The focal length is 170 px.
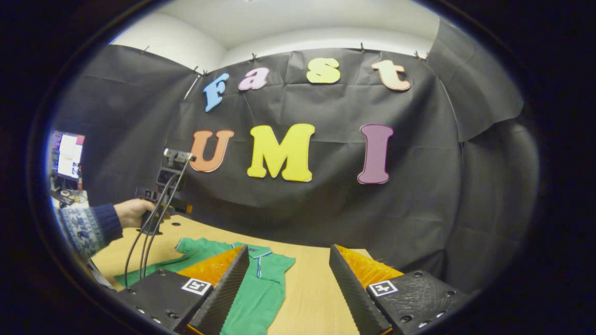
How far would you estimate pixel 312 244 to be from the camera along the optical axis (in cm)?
73.2

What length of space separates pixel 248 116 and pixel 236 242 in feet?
2.53

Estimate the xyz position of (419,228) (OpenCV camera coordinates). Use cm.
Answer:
(56.1, 30.2, 54.5)

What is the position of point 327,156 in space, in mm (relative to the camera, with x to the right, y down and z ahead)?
(134, -55, 740)

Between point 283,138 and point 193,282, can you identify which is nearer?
point 193,282

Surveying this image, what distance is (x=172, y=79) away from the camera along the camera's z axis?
892 mm

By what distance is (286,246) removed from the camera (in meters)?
0.69

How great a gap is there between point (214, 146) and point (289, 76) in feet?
2.18

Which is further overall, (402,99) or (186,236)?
(402,99)

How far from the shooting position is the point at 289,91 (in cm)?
84.9

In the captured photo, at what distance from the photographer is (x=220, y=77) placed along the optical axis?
103.4 cm

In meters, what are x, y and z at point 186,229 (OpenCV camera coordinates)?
(-0.574, 0.356, 0.648)

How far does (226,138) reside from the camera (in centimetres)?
89.7

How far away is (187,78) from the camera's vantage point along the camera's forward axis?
1.03m

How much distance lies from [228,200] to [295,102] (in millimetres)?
704

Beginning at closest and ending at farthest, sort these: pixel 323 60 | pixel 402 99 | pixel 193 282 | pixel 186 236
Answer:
pixel 193 282, pixel 186 236, pixel 402 99, pixel 323 60

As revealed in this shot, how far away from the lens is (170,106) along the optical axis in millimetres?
936

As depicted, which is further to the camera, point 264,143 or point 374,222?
point 264,143

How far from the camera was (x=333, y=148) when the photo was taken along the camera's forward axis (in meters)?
0.73

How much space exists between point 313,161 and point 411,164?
1.529 feet

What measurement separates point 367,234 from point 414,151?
1.621ft

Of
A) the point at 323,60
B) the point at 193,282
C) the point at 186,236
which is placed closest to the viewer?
the point at 193,282

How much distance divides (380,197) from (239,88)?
1.11 meters
